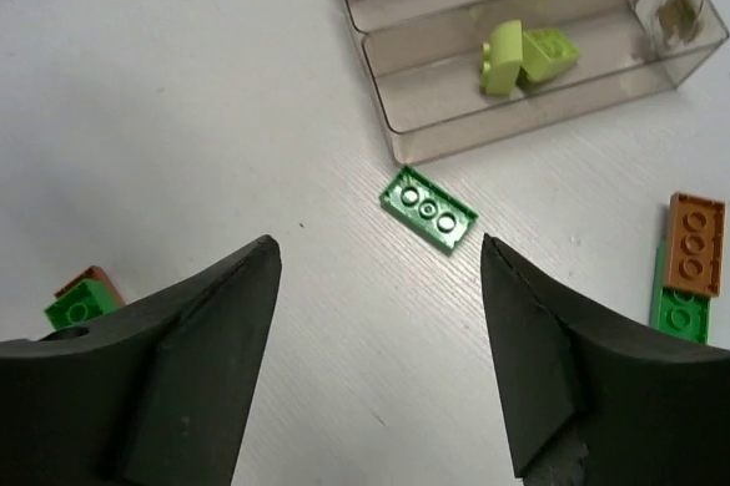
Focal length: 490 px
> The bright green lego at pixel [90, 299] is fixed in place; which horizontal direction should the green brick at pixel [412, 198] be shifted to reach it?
left
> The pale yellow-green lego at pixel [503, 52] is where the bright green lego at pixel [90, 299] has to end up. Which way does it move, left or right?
right
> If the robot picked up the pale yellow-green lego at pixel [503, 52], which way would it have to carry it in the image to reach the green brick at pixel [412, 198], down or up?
down
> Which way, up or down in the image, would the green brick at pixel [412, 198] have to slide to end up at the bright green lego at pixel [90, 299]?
down
